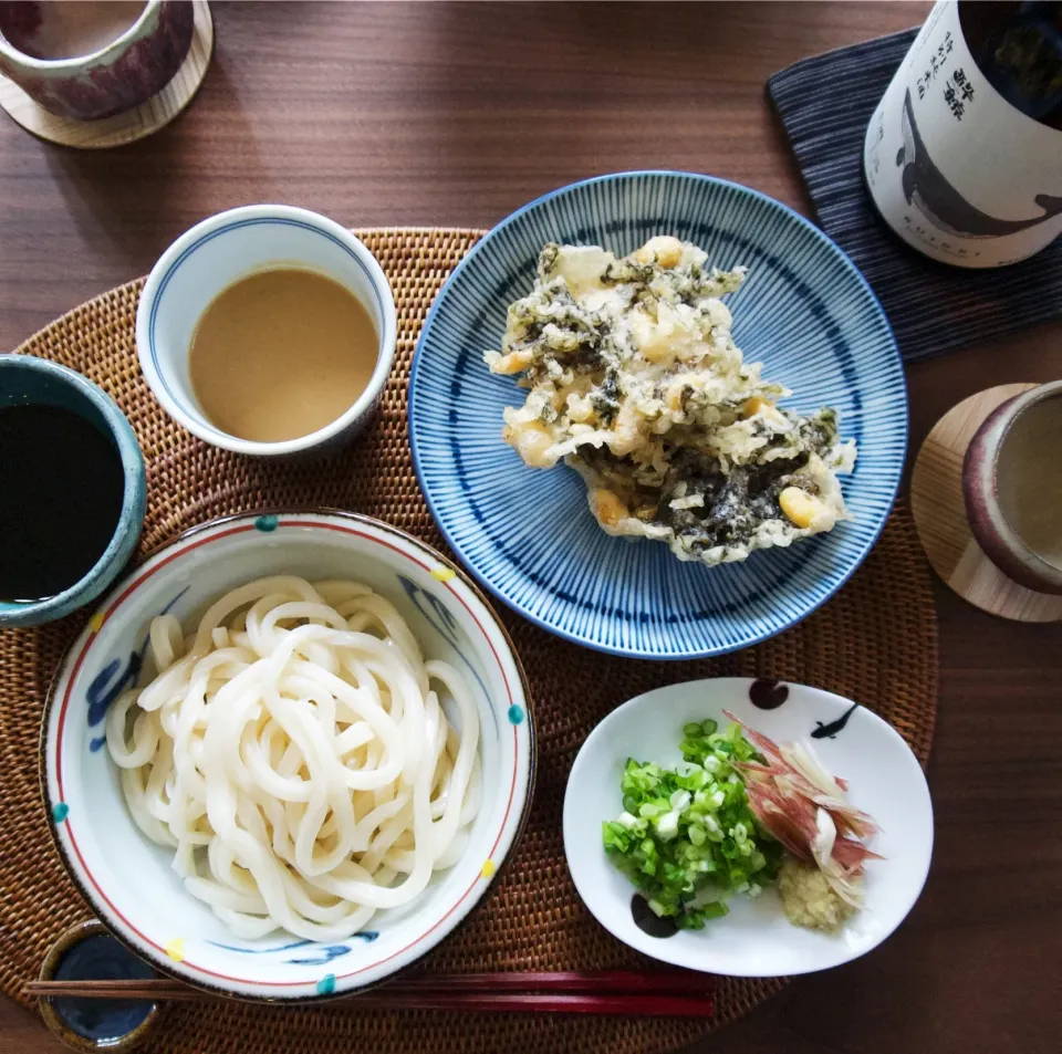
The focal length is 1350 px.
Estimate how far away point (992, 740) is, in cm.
48.3
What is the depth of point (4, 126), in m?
0.492
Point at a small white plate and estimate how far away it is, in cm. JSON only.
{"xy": [760, 917], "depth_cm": 44.7}
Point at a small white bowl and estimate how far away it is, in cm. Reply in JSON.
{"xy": [145, 865], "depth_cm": 42.5}
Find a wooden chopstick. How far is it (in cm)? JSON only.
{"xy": [460, 992], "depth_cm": 44.6}
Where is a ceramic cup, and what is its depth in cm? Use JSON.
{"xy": [227, 267], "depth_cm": 43.9}
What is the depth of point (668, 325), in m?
0.429
